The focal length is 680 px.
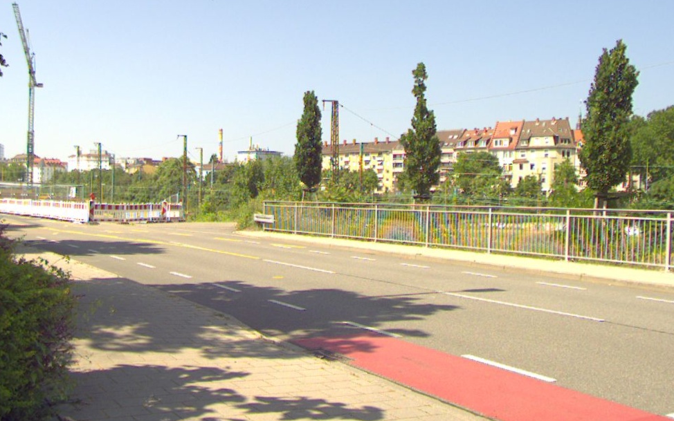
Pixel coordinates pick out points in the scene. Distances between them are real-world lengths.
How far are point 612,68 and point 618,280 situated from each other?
7.08 meters

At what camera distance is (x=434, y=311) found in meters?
9.44

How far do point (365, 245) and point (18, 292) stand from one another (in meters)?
17.8

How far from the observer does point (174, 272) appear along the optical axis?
12.7 metres

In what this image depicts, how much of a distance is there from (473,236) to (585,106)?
5815 millimetres

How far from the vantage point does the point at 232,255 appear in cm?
1654

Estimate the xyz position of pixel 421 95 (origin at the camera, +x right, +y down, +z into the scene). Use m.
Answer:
(2.87, -3.94, 24.97)

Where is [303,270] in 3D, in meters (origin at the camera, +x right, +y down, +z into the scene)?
(-0.70, 1.16, 13.73)

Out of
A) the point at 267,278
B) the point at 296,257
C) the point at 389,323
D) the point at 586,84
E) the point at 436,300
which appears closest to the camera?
the point at 389,323

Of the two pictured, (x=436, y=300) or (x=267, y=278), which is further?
(x=267, y=278)

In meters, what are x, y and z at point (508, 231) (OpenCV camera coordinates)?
(4.91, 0.61, 21.26)

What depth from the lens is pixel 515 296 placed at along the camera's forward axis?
11.2 metres

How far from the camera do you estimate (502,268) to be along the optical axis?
52.5 ft

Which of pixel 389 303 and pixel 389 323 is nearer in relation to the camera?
pixel 389 323

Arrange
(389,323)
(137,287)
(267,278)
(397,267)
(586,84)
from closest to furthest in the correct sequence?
(389,323)
(137,287)
(267,278)
(397,267)
(586,84)

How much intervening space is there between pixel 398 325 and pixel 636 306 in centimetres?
417

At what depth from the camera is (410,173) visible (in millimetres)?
25586

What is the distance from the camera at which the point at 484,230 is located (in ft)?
67.6

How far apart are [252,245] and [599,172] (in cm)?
955

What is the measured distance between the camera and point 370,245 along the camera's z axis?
21.1 m

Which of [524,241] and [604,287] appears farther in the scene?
[524,241]

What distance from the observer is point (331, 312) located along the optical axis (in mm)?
9039

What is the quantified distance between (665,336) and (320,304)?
4.08 m
